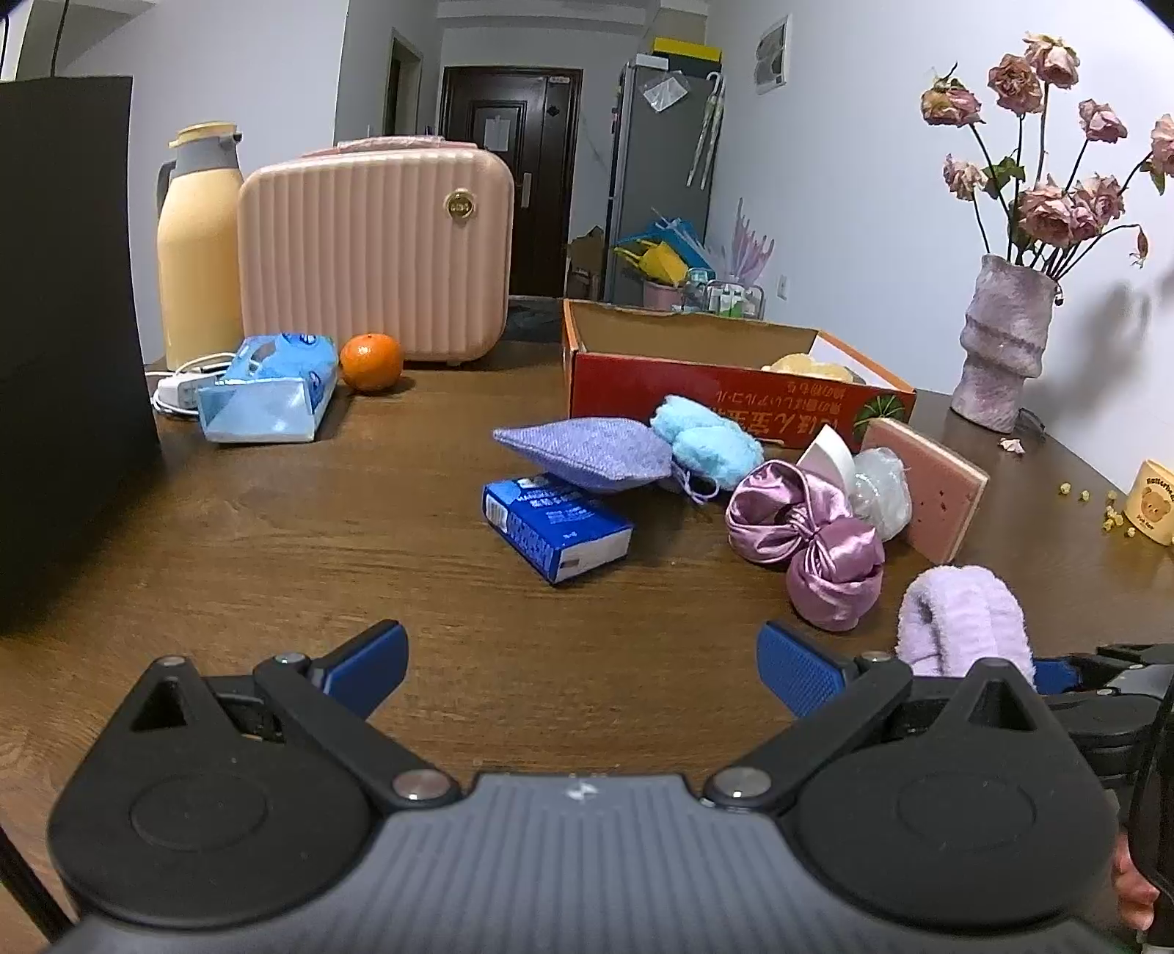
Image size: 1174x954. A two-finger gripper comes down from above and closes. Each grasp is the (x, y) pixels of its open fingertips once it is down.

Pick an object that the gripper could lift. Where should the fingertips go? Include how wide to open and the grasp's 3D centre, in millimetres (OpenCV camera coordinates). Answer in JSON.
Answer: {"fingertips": [[779, 550], [895, 601]], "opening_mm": 71, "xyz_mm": [133, 45, 265]}

